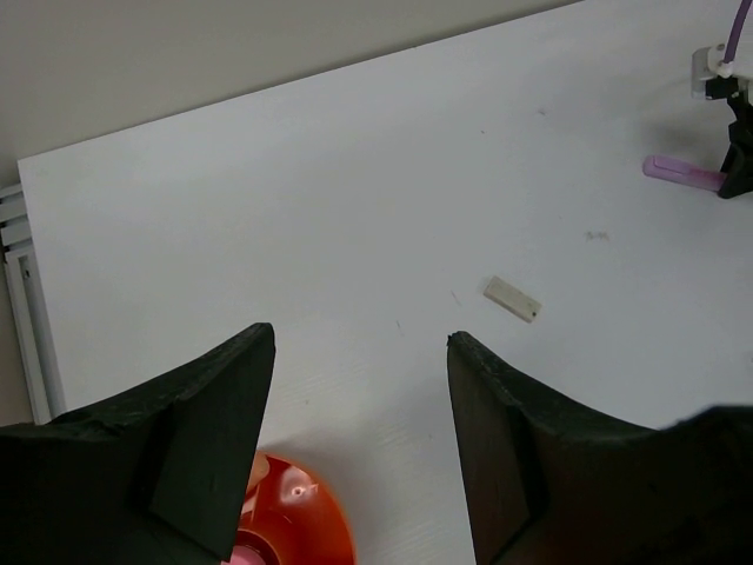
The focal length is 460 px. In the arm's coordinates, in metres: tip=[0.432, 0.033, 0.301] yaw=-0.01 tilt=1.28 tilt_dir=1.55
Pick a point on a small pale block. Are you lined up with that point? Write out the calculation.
Small pale block: pixel (498, 291)
Going straight down, the gripper lands at: (354, 429)
Gap right in the picture ≈ 0.138 m
Gap up in the picture ≈ 0.132 m
Picture right, in the arm's axes = (cos(yaw), sin(yaw)) = (cos(-0.01), sin(-0.01)) = (1.000, -0.010)
Picture up, in the arm's axes = (-sin(yaw), cos(yaw)) = (0.010, 1.000)
Move = gap right × picture right + gap up × picture up = 0.138 × (1.000, -0.010) + 0.132 × (0.010, 1.000) = (0.139, 0.131) m
Goal = tip + move = (0.432, 0.033) + (0.139, 0.131) = (0.571, 0.164) m
Distance to move = √(0.139² + 0.131²) = 0.191 m
Lined up (within 0.02 m)? 0.191 ≥ 0.02, so no
